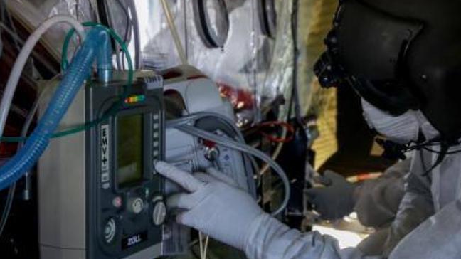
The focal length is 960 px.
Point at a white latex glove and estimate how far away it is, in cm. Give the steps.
Pixel: (212, 204)
Endpoints: (155, 166), (250, 230)
Span in the image = √((250 - 155)² + (230 - 166)²) = 115 px
Physical span ≈ 17.0 cm
Depth = focal length × physical span / span in the image = 960 × 17.0 / 115 = 141.9 cm
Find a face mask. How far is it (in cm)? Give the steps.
Pixel: (397, 124)
Endpoints: (362, 114), (434, 133)
Span in the image = √((434 - 362)² + (133 - 114)²) = 74 px
Physical span ≈ 11.8 cm
Depth = focal length × physical span / span in the image = 960 × 11.8 / 74 = 153.1 cm
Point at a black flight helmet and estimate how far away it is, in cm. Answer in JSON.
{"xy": [430, 38], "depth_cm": 136.1}
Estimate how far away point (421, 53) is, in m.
1.365
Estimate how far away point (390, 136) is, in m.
1.540
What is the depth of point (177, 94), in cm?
151.4
